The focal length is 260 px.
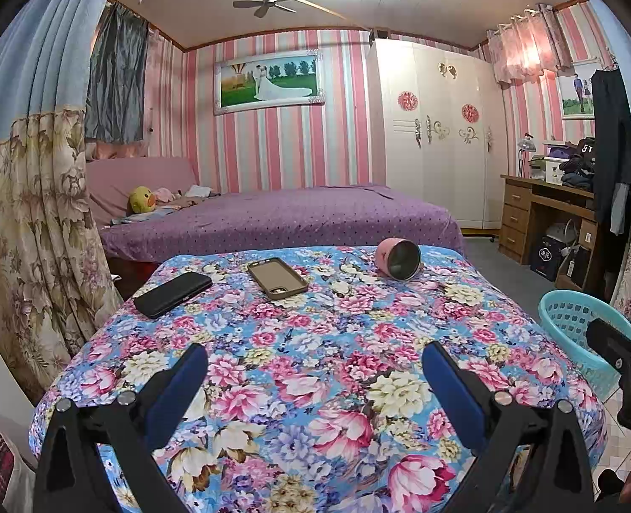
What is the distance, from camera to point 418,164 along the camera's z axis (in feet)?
7.73

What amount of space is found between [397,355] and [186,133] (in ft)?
11.41

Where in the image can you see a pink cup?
(398, 259)

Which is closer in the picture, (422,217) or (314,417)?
(314,417)

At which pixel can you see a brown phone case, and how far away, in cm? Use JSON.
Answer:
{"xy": [277, 278], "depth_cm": 49.8}

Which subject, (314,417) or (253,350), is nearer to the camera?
(314,417)

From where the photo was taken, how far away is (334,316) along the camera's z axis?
0.37m

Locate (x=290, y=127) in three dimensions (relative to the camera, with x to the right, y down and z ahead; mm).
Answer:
(-285, -1530, 2804)

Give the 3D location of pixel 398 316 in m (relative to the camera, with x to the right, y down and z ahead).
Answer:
(0.121, 0.086, 0.357)

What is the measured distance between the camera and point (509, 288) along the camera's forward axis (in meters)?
1.39

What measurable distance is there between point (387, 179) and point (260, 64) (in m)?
2.11

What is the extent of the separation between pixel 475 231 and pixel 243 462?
307.5cm

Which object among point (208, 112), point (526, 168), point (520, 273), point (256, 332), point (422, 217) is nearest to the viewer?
point (256, 332)

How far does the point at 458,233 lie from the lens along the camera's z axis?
3.708 feet

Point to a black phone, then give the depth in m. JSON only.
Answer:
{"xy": [172, 294], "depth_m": 0.417}

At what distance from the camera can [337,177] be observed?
3.01 meters

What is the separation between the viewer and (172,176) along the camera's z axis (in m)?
2.40

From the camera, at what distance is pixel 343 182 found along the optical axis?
302.5 cm

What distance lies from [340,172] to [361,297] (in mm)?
2793

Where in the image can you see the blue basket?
(583,332)

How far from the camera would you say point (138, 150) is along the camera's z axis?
188.2cm

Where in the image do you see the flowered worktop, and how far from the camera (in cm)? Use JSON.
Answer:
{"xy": [313, 353], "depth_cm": 29.5}
